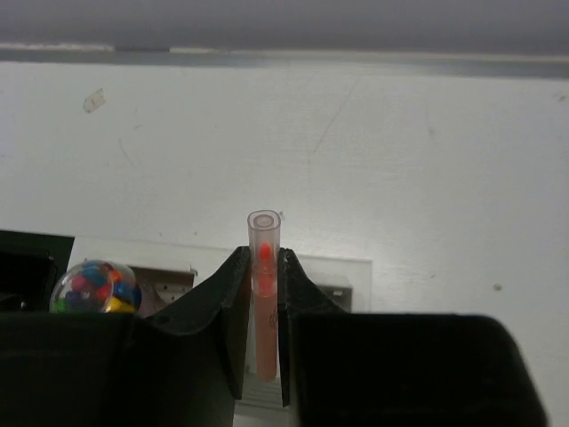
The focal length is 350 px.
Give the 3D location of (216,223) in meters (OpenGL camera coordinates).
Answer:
(-0.062, -0.007, -0.353)

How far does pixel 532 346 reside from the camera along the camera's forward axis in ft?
0.958

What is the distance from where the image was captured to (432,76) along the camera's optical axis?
0.369 m

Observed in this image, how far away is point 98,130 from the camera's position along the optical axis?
39.9cm

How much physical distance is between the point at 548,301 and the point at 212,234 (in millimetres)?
310

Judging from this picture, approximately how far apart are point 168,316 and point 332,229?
273 mm

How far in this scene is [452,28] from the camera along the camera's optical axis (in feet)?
1.155

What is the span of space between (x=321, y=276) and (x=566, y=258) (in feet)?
0.838

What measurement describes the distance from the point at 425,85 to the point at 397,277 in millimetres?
205

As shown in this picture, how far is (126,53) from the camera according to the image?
432 millimetres

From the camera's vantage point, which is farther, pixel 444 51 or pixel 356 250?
pixel 444 51

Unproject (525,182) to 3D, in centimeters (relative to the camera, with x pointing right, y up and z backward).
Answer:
(23.6, 3.2, -32.8)

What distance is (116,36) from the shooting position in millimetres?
427

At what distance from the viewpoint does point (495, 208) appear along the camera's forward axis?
0.325 metres

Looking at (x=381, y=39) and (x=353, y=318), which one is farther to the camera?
(x=381, y=39)

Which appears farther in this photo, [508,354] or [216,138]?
[216,138]

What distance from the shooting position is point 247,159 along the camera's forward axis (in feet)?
1.207

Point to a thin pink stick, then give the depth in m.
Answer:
[263, 294], 0.142 m
